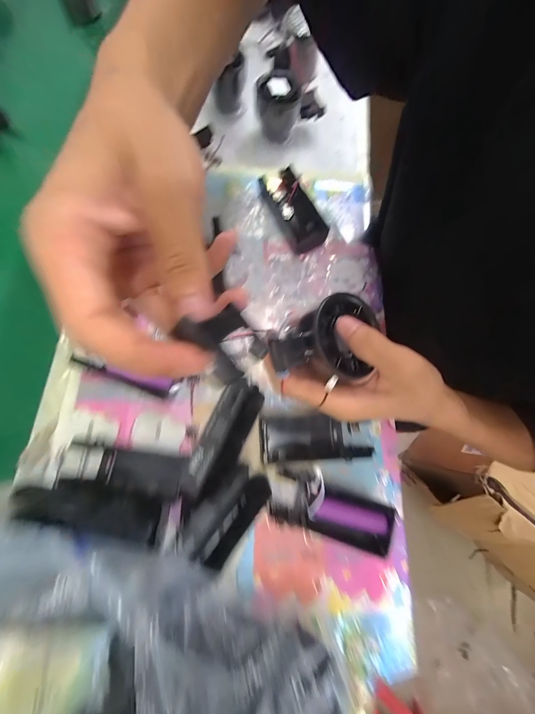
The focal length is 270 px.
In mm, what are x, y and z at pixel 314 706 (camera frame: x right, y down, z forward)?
(29, 215, 167)

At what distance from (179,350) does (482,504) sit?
0.777 m

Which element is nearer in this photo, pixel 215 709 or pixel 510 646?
pixel 215 709

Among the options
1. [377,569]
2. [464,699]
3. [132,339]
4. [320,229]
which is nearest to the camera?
[132,339]

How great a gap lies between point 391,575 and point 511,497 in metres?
0.540

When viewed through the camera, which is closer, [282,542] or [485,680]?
[282,542]

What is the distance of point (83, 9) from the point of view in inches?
18.71

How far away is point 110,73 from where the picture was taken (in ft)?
0.357

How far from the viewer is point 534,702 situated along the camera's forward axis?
29.41 inches

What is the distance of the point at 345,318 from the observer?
6.80 inches

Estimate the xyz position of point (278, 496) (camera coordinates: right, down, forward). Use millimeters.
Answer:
(10, 131, 255)

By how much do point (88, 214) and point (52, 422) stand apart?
26.4 centimetres

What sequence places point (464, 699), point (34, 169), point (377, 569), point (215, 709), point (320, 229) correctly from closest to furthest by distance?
1. point (215, 709)
2. point (377, 569)
3. point (320, 229)
4. point (34, 169)
5. point (464, 699)

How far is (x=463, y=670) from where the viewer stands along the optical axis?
0.798 metres

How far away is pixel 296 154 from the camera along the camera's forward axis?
370 mm

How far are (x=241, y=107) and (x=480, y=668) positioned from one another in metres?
1.487

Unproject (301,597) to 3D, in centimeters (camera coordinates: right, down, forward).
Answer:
(3.0, 21.5, 24.2)

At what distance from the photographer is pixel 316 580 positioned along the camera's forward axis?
0.811 feet

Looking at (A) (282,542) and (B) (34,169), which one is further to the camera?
(B) (34,169)

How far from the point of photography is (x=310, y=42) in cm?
36.0

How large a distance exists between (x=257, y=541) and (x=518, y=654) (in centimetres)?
120.6

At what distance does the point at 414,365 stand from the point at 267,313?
18.2 centimetres

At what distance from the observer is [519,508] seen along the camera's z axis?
1.908ft
